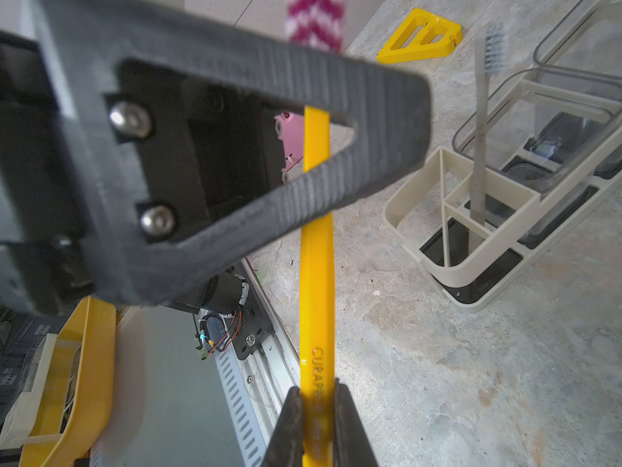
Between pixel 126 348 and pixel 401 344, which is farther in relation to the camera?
pixel 126 348

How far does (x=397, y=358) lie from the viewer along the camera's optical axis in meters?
0.278

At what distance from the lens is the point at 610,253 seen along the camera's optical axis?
21.4 cm

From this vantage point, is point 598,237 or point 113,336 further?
point 113,336

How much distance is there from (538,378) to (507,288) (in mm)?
73

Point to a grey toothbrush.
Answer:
(479,121)

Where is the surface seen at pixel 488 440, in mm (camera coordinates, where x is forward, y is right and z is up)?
(209, 150, -163)

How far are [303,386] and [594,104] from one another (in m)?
0.244

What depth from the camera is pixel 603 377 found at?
0.614ft

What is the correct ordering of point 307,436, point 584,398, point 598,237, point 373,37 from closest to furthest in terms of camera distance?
1. point 307,436
2. point 584,398
3. point 598,237
4. point 373,37

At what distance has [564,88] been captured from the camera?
0.618 feet

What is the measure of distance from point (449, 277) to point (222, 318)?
15.20 inches

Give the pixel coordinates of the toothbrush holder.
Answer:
(455,265)

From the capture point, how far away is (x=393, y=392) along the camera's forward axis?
0.266 metres

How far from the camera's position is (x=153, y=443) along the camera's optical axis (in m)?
0.448

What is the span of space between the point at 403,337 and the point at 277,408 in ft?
0.618

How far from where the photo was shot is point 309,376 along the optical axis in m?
0.083

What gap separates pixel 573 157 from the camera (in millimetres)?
166

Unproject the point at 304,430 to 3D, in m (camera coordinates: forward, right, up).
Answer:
(0.081, -0.002, -0.059)
